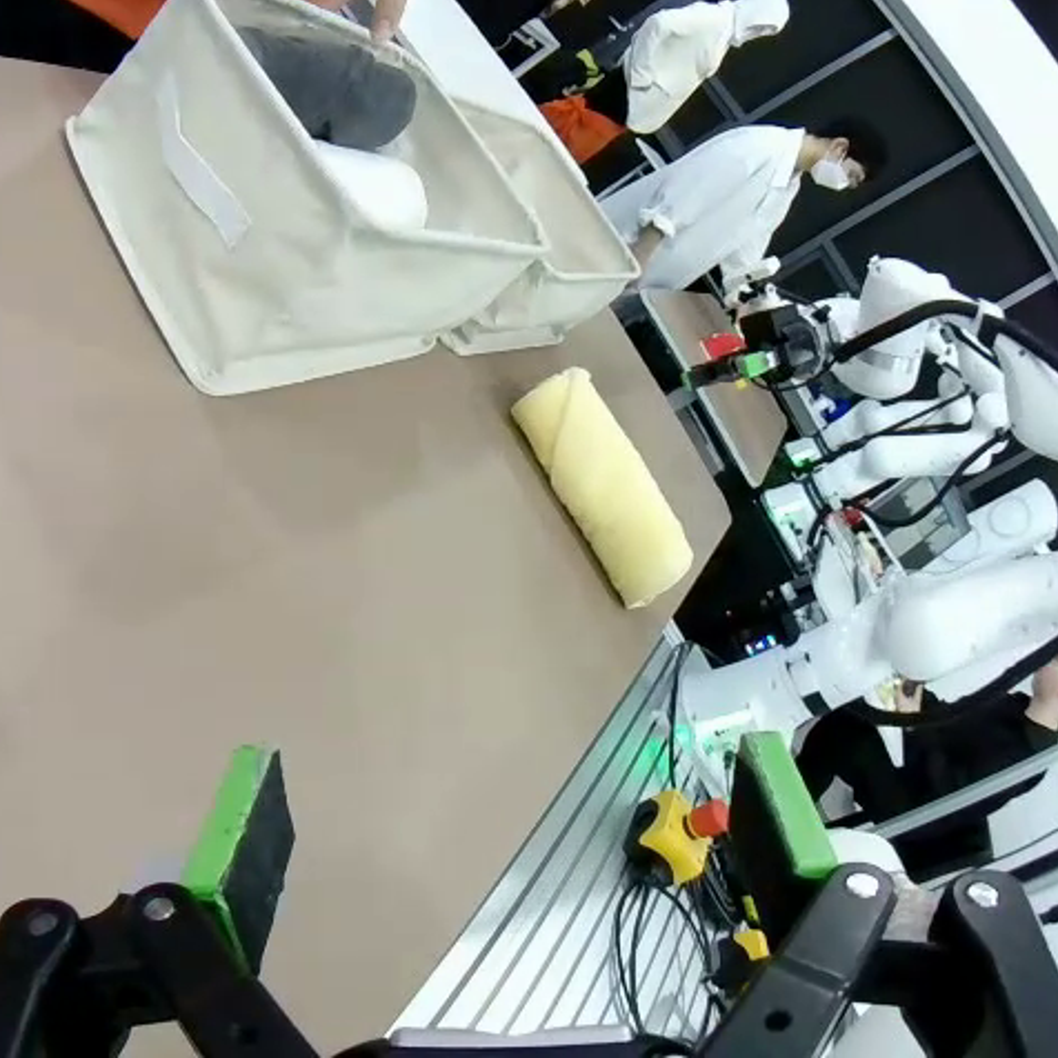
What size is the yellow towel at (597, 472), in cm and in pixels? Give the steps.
Physical span ≈ 20.8 cm
Edges: (541, 382), (668, 586)
Span in pixels = √((668 − 541)² + (586 − 382)²) = 240 px
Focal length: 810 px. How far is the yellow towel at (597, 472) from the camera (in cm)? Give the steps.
Distance from the camera = focal length × physical span / span in pixels = 810 × 20.8 / 240 = 70.2 cm
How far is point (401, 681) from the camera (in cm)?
44.2
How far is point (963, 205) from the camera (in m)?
3.503
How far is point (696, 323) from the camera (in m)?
2.447
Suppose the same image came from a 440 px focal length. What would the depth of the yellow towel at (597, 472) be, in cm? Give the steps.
Distance from the camera = focal length × physical span / span in pixels = 440 × 20.8 / 240 = 38.1 cm
